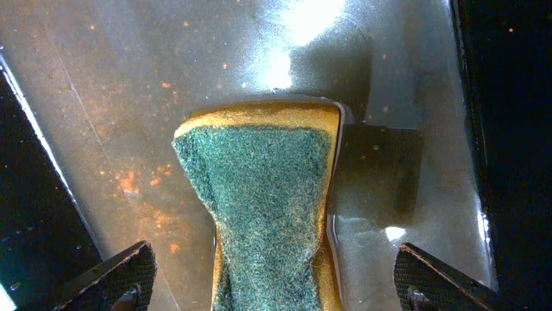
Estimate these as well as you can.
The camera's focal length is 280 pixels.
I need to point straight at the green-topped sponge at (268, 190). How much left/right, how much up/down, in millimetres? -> Left: 1 millimetre; up: 23 millimetres
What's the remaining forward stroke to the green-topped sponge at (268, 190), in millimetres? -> 5 millimetres
